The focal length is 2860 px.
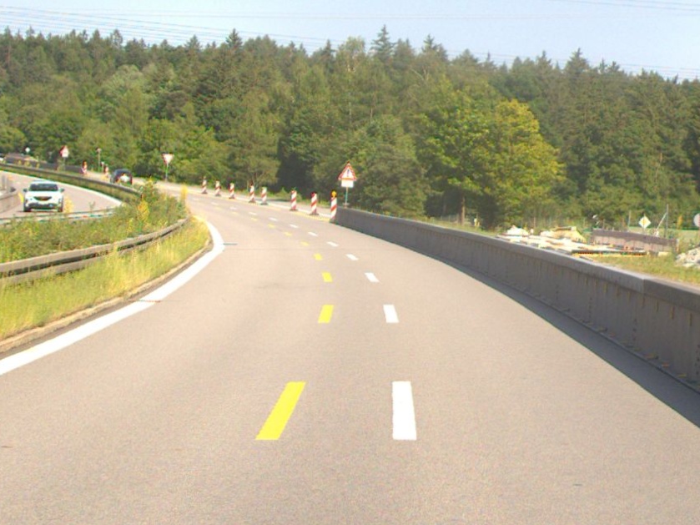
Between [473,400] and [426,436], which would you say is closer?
[426,436]

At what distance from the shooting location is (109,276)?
42.7 meters

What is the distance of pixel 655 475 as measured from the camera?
1589cm

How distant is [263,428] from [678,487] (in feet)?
14.9

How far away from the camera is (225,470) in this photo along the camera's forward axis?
1628 cm

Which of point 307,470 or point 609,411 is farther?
point 609,411

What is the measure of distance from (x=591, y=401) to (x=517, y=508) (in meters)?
7.47

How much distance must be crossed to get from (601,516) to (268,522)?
162 cm

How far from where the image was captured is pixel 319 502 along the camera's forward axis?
14.5m

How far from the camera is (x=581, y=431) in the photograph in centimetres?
1903

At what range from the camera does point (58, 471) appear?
53.1 ft

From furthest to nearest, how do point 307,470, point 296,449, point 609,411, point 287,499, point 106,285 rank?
point 106,285 > point 609,411 > point 296,449 > point 307,470 > point 287,499

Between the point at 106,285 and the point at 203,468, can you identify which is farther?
the point at 106,285

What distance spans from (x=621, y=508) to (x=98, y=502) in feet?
8.64

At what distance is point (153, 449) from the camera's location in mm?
17449

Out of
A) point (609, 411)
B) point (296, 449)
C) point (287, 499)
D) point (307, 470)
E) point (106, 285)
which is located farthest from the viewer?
point (106, 285)

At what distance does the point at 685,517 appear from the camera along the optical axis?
13.9 meters

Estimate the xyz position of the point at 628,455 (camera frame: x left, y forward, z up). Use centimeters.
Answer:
(-168, 1717, -115)

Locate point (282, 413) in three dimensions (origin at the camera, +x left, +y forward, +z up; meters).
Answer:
(0.47, 20.22, -1.06)

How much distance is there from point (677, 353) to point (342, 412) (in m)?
7.94

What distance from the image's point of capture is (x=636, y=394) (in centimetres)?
2229

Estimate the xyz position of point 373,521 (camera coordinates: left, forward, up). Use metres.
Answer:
(-0.11, 13.68, -1.23)

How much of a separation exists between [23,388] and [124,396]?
1321 mm
